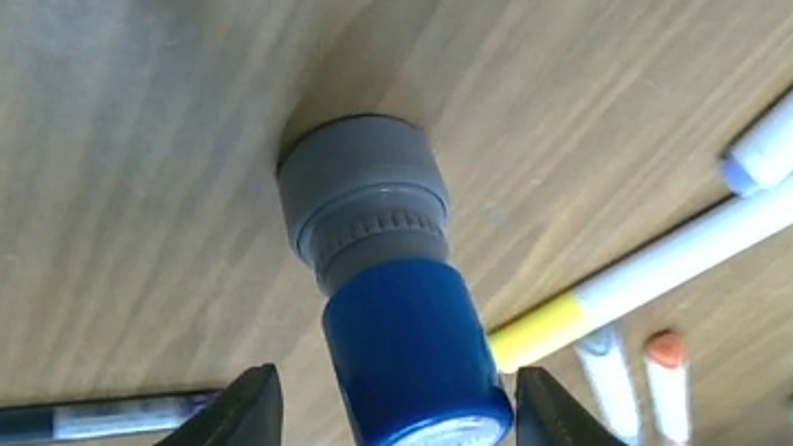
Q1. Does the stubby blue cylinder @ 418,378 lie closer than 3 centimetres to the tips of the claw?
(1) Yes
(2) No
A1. (1) Yes

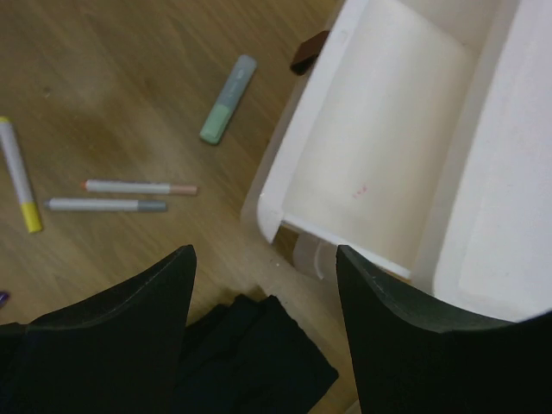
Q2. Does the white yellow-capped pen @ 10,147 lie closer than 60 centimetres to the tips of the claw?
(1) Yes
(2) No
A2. (1) Yes

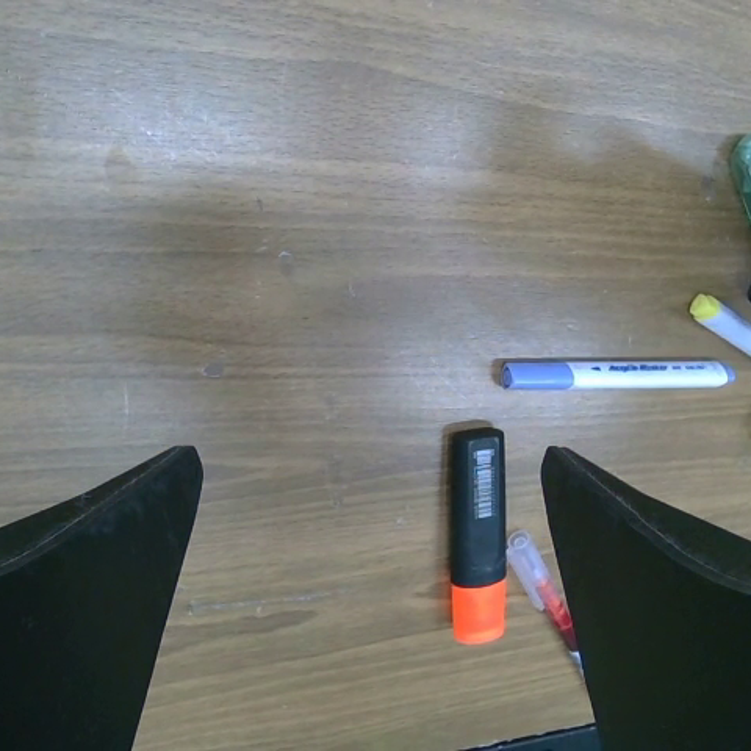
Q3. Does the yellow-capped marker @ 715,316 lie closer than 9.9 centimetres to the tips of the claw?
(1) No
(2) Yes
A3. (1) No

